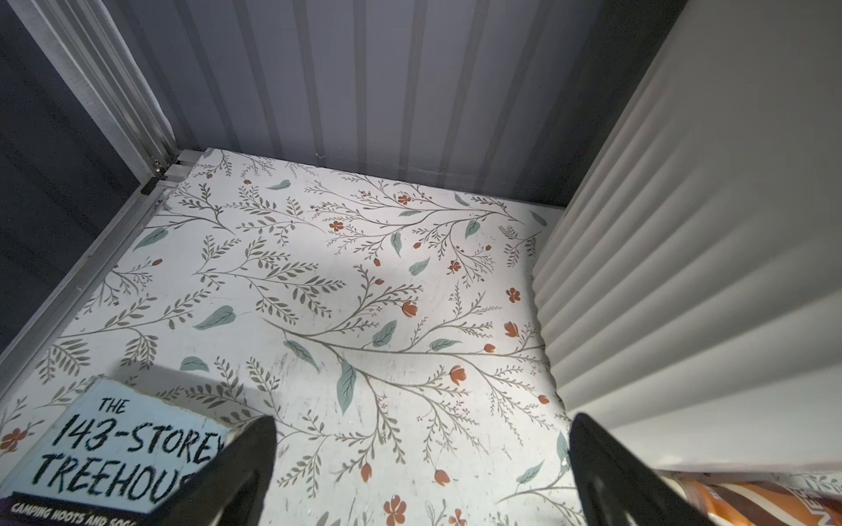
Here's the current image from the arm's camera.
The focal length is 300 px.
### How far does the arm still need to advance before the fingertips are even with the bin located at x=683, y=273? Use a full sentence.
Ignoring sideways offset, the bin located at x=683, y=273 is ahead of the fingertips along the gripper's pointing direction by 0.063 m.

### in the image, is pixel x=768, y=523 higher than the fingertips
No.

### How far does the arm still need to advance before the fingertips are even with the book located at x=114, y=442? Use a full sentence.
Ignoring sideways offset, the book located at x=114, y=442 is ahead of the fingertips along the gripper's pointing direction by 0.062 m.

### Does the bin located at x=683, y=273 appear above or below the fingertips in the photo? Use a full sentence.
The bin located at x=683, y=273 appears above the fingertips in the photo.

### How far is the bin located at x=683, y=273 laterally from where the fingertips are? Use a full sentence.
The left-right offset of the bin located at x=683, y=273 with respect to the end effector is 0.129 m right.

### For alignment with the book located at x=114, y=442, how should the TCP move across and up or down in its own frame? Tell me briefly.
Shift 0.195 m left and 0.092 m down.

